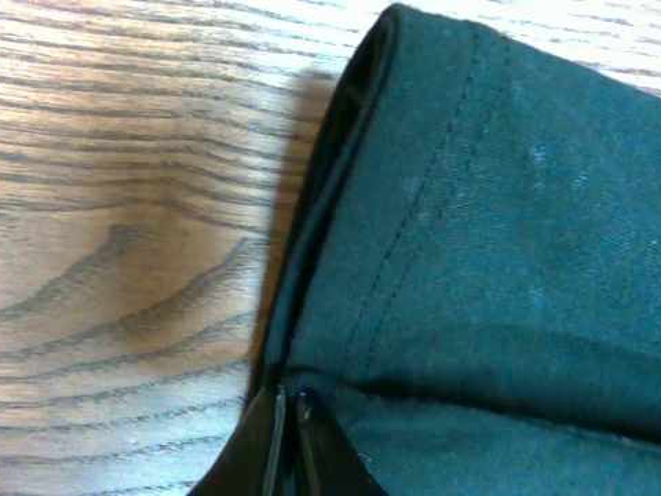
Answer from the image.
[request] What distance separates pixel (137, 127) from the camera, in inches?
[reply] Looks like 4in.
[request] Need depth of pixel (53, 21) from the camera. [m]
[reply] 0.09m from the camera.
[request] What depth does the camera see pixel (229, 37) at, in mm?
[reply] About 102mm.
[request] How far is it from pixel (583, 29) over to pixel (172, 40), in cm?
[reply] The distance is about 10cm.
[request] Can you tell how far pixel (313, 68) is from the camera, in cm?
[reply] The camera is 11cm from pixel (313, 68).
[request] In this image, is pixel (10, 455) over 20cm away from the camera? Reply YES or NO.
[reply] NO
